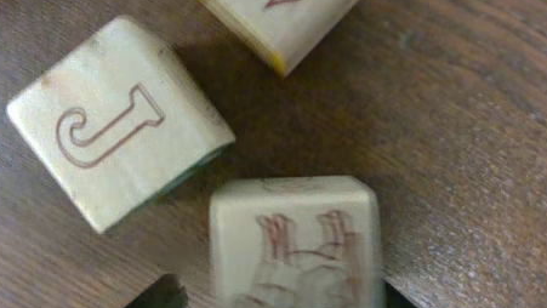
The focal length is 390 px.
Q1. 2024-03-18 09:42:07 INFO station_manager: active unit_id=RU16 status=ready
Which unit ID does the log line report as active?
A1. RU16

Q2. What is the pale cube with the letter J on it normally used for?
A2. Playing and learning letters

Q3. How far is the animal drawing near [298, 256] from me, looking through this camera, in cm? Answer in a sentence.
A3. The distance from the camera to the animal drawing near [298, 256] comes out to 7.3 centimeters.

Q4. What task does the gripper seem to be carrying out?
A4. Picking up a toy block

Q5. For this photo, is pixel [255, 17] or pixel [495, 9] closer to the camera? Answer in a sentence.
A5. Between pixel [495, 9] and pixel [255, 17], the nearer to the camera turns out to be pixel [255, 17].

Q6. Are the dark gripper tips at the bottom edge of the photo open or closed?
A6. Open

